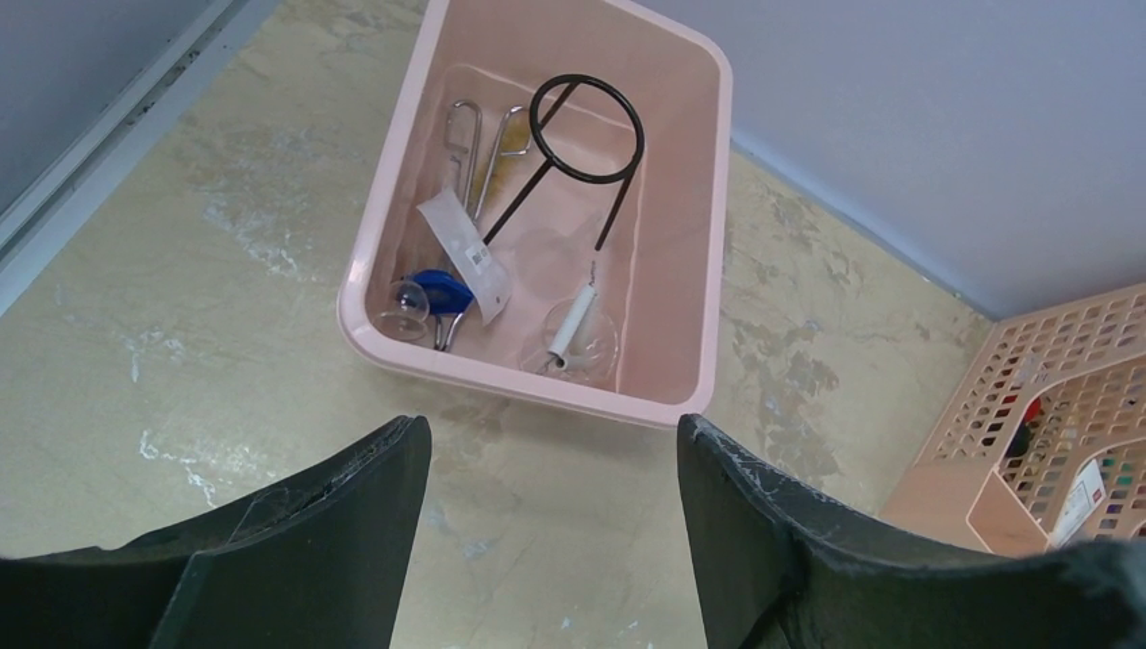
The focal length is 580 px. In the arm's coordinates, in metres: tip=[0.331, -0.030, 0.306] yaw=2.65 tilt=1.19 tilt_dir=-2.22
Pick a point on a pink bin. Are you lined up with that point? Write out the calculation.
Pink bin: at (495, 46)
Where the gripper would land if it went straight down: (413, 492)
Offset right in the image ≈ 0.019 m
Offset up in the image ≈ 0.324 m
Image right, in the arm's axes = (cos(yaw), sin(yaw)) = (cos(2.65), sin(2.65)) = (-0.882, 0.472)
Image up, in the arm's axes = (-sin(yaw), cos(yaw)) = (-0.472, -0.882)
Move = offset right × image right + offset up × image up = 0.019 × (-0.882, 0.472) + 0.324 × (-0.472, -0.882) = (-0.170, -0.277) m
Target = tip + move = (0.331, -0.030) + (-0.170, -0.277) = (0.161, -0.307) m
Length of the move = √((-0.170)² + (-0.277)²) = 0.325 m
Lined up (within 0.02 m)? 0.325 ≥ 0.02, so no
